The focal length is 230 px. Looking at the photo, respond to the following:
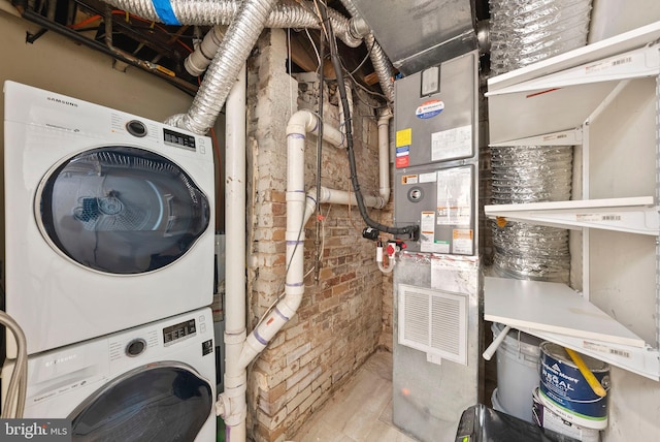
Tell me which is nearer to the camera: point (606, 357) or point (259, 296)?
point (606, 357)

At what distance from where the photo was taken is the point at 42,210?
72 cm

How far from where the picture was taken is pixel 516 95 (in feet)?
2.86

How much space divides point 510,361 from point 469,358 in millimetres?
179

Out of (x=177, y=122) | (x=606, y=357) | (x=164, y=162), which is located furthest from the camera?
(x=177, y=122)

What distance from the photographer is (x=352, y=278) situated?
6.51ft

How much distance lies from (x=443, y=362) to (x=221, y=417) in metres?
1.33

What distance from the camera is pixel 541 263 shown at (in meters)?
1.21

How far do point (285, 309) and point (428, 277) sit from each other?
83 centimetres

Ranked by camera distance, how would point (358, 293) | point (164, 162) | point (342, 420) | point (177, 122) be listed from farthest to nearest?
point (358, 293)
point (342, 420)
point (177, 122)
point (164, 162)

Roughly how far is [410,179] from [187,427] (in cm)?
170

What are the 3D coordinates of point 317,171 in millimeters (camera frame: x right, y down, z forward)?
(-82, -311, 1461)

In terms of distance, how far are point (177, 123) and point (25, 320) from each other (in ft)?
3.22

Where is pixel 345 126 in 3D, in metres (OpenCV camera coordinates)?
(0.10, -0.62, 1.51)

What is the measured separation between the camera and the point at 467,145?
122 centimetres

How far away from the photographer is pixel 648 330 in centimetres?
68

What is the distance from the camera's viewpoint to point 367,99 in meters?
2.16

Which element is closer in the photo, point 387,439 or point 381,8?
point 381,8

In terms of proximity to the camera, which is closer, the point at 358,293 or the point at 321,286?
the point at 321,286

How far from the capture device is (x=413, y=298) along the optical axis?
54.7 inches

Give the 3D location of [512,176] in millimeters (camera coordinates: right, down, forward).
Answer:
(962, -237, 1216)

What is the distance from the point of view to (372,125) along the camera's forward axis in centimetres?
231

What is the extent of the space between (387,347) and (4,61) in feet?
10.4
